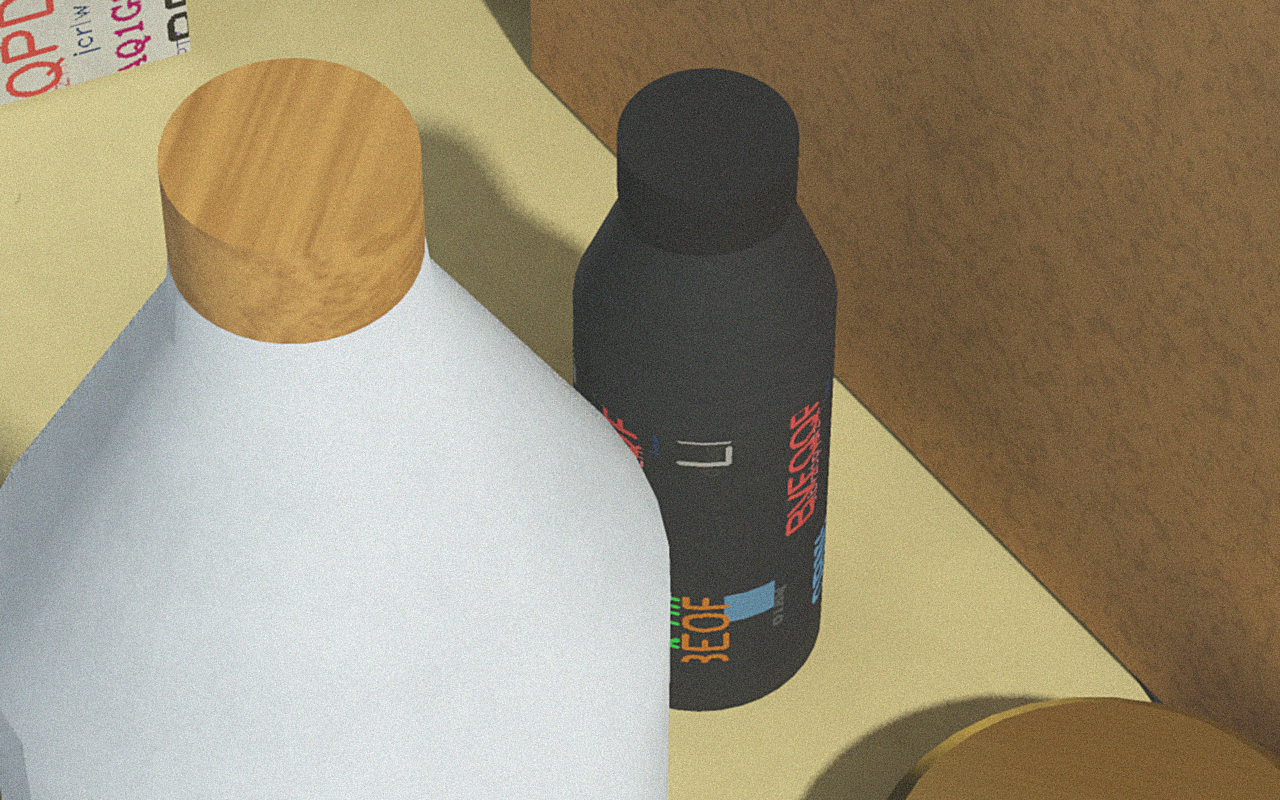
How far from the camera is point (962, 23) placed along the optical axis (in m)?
0.838

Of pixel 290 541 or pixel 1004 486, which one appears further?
pixel 1004 486

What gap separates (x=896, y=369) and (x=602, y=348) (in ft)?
0.345

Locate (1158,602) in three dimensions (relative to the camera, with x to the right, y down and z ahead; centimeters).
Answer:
(9.2, 3.6, 87.9)

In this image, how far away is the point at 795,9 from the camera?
887mm

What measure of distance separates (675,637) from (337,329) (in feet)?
1.056

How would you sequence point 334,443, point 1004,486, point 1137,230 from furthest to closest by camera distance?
point 1004,486
point 1137,230
point 334,443

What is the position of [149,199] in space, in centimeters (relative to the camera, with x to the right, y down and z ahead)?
(-9.7, -4.0, 97.6)

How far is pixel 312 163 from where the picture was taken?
0.562 m

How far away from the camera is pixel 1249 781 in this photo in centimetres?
84.2

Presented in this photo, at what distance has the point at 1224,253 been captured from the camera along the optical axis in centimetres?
80.2

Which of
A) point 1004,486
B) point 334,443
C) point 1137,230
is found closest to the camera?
point 334,443

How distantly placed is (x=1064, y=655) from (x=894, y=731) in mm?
36

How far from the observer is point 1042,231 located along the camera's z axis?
0.850 m

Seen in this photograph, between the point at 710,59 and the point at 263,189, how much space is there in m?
0.373

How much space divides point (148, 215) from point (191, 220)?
0.420 m

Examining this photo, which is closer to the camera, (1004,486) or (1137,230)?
(1137,230)

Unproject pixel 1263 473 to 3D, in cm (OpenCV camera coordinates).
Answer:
(10.4, 1.2, 82.5)

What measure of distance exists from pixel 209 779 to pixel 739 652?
11.82 inches

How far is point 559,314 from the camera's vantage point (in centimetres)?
95.7

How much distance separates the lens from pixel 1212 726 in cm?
84.9

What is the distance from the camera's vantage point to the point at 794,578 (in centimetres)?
87.8

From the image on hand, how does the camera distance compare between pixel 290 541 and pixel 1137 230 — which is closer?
pixel 290 541
